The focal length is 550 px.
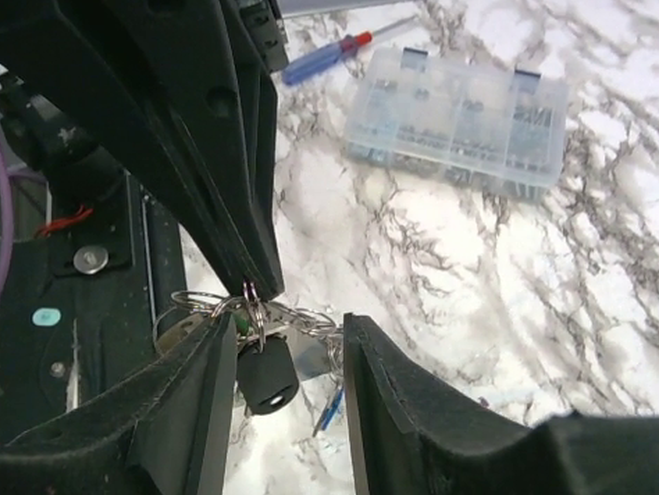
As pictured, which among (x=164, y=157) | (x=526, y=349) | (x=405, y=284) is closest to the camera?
(x=164, y=157)

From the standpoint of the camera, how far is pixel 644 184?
546mm

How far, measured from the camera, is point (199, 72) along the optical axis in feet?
0.436

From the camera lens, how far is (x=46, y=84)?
4.89 inches

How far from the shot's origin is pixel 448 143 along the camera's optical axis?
1.695ft

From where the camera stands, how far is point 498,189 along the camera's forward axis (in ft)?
1.727

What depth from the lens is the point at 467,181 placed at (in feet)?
1.747

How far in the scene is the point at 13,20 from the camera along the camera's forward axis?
0.108 m

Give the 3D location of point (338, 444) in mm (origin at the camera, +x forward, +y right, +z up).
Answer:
(397, 6, -144)

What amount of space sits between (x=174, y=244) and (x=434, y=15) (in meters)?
0.444

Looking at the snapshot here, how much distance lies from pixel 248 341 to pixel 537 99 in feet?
1.517

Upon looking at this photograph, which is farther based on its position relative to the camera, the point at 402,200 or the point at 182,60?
the point at 402,200

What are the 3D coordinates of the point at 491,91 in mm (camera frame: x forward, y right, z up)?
(555, 162, 157)

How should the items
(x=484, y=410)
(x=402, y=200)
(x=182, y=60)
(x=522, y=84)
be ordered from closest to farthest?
(x=484, y=410), (x=182, y=60), (x=402, y=200), (x=522, y=84)

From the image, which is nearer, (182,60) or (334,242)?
(182,60)

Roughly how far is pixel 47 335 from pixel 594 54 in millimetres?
660

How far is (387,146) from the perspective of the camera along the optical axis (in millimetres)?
518

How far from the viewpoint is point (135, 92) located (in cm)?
13.7

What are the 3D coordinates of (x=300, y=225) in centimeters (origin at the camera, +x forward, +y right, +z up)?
(50.7, -2.7, 2.0)

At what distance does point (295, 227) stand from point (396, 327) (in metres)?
0.133

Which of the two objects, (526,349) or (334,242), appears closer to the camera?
(526,349)

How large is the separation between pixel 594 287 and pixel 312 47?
1.341ft

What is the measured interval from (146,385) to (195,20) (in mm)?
78
